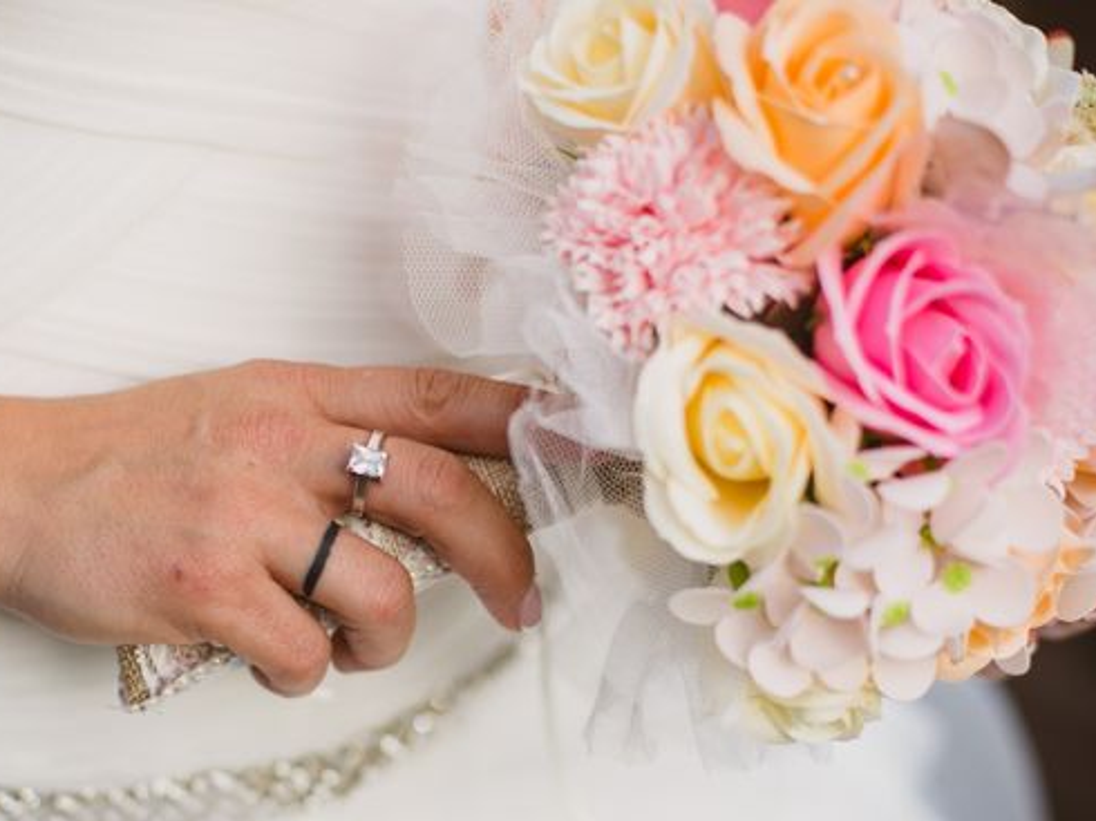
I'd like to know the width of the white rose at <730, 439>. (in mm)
65 mm
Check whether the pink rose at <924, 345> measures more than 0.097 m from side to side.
Nope
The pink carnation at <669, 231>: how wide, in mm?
67 mm
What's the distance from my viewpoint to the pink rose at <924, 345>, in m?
0.505 m
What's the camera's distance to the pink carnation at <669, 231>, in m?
0.519 m
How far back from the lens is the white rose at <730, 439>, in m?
0.506 m
